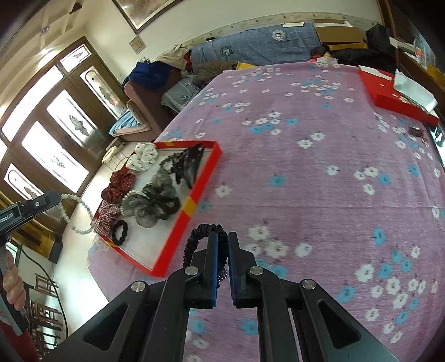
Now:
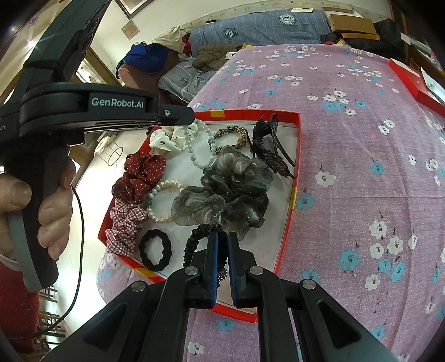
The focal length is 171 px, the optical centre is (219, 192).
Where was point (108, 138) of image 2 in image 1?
[115, 148]
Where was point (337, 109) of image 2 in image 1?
[263, 130]
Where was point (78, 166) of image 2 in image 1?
[86, 172]
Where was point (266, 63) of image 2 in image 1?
[229, 91]
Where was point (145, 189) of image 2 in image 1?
[120, 195]
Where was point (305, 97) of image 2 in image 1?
[240, 123]
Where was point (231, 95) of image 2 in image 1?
[190, 125]
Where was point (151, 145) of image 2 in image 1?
[126, 166]
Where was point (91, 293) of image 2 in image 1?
[90, 289]
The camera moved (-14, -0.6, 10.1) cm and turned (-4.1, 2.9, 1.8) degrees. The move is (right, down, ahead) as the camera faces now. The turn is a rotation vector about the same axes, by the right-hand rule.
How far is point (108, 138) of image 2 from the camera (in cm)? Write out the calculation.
Same point in image 1: (115, 148)
Lens distortion: too large to triangulate
Estimated depth: about 188.0 cm
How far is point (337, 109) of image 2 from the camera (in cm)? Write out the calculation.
Same point in image 1: (263, 130)
Lens distortion: too large to triangulate
Estimated depth: about 22.2 cm
